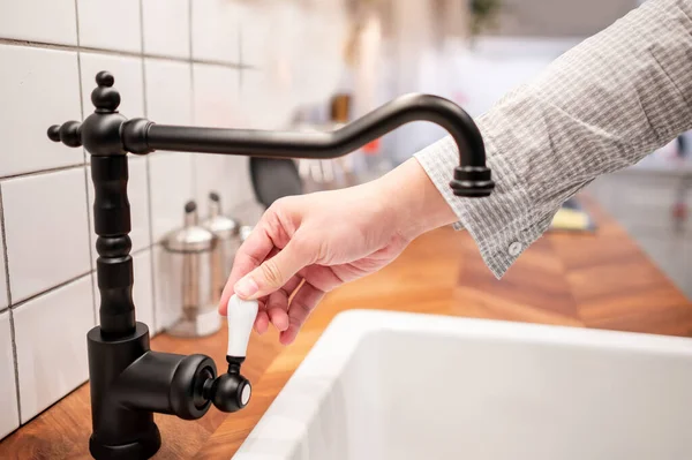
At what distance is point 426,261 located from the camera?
1.26 metres

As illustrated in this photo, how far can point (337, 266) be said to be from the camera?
69 centimetres

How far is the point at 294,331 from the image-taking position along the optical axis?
66 cm

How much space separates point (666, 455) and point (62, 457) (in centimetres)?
66

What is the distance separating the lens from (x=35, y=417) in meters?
0.61

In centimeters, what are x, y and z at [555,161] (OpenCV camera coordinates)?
(21, -7, 62)

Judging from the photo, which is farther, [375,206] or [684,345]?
[684,345]

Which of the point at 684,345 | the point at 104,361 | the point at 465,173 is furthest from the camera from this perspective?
the point at 684,345

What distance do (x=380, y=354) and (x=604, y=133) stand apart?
376mm

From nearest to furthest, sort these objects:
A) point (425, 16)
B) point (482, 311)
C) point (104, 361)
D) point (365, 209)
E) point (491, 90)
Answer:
1. point (104, 361)
2. point (365, 209)
3. point (482, 311)
4. point (425, 16)
5. point (491, 90)

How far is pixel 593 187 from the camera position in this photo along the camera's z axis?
11.0ft

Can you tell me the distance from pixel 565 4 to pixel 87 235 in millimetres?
2527

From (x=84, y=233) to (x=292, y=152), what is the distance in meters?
0.35

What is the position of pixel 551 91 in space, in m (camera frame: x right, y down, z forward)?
(0.21, -0.14, 0.62)

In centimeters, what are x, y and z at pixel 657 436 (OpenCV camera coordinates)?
(37, 24, 73)

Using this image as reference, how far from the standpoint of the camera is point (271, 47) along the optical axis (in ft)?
4.02

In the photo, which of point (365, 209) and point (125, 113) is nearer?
point (365, 209)

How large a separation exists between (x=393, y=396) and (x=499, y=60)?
2.60 m

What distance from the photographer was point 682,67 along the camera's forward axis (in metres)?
0.60

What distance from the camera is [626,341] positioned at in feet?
2.44

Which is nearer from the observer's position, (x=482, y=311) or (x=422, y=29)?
(x=482, y=311)

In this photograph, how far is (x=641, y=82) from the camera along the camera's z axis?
605 mm

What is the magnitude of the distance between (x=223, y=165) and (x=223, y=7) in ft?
0.84
